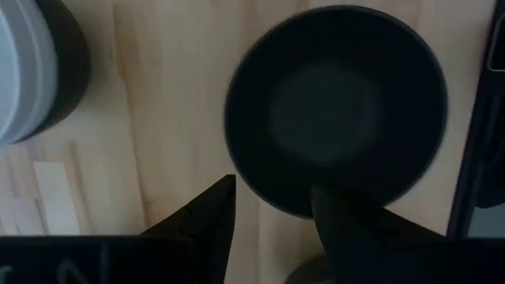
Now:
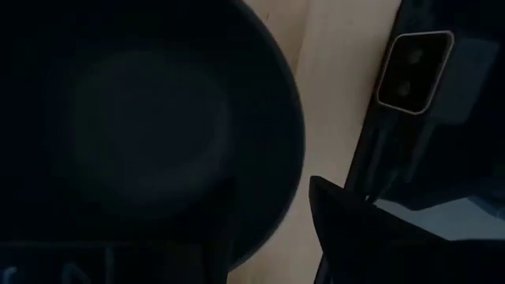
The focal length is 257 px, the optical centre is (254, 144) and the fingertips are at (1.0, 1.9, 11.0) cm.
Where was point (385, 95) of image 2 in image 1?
[497, 64]
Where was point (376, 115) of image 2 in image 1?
[490, 82]
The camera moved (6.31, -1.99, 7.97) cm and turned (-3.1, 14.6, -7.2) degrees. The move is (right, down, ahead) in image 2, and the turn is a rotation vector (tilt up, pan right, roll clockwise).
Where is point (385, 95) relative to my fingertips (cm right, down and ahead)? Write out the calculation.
Match in image 1: (497, 64)
Lens distortion: small, but the parallax is too slight for a reliable depth
Depth by eye ≈ 16.4 cm
Right of the camera ≈ 8.5 cm
Down from the camera ≈ -3.2 cm
Offset = (right, down, depth) - fingertips = (8.5, -3.2, 16.4) - (1.0, 1.9, 11.0) = (7.5, -5.1, 5.4) cm
If I closed now, would that point be between the fingertips? no
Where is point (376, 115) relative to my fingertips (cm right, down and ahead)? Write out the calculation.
Match in image 1: (490, 82)
Lens distortion: small, but the parallax is too slight for a reliable depth
Depth by eye ≈ 17.8 cm
Right of the camera ≈ 8.6 cm
Down from the camera ≈ -2.1 cm
Offset = (right, down, depth) - fingertips = (8.6, -2.1, 17.8) - (1.0, 1.9, 11.0) = (7.6, -4.0, 6.8) cm
If I closed now, would that point be between the fingertips? no
